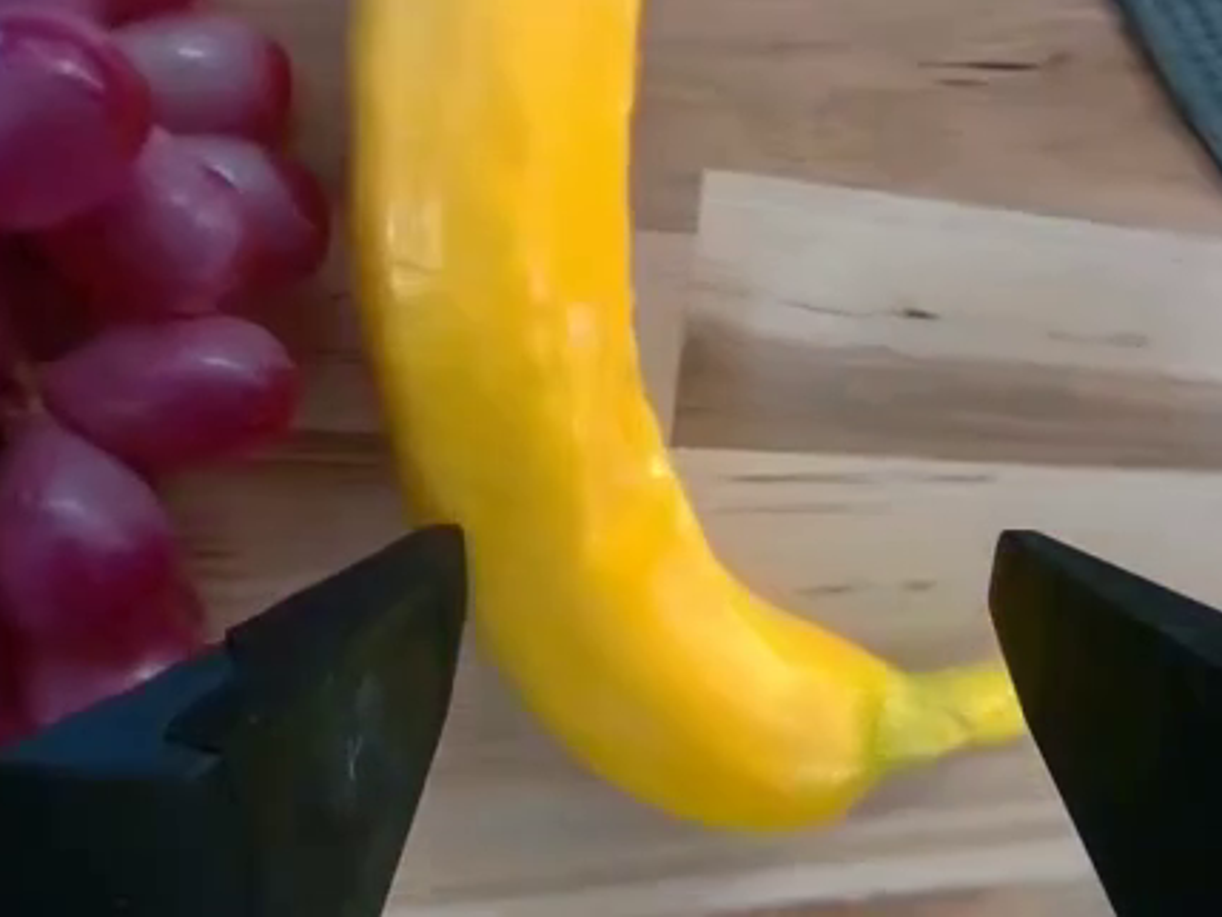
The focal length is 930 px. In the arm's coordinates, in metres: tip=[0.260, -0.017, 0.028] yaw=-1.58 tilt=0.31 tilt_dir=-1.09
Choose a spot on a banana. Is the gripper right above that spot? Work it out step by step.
Banana: at (736, 716)
Where the gripper would land: (709, 531)
Offset right in the picture ≈ 0.003 m
Offset up in the picture ≈ -0.026 m
Picture right, in the arm's axes = (cos(yaw), sin(yaw)) = (cos(-1.58), sin(-1.58)) = (-0.009, -1.000)
Picture up, in the arm's axes = (-sin(yaw), cos(yaw)) = (1.000, -0.009)
Move = offset right × picture right + offset up × picture up = 0.003 × (-0.009, -1.000) + (-0.026) × (1.000, -0.009) = (-0.026, -0.003) m
Goal = tip + move = (0.260, -0.017) + (-0.026, -0.003) = (0.234, -0.020) m
Length of the move = √((-0.026)² + (-0.003)²) = 0.026 m
Lined up (within 0.02 m)? 0.026 ≥ 0.02, so no
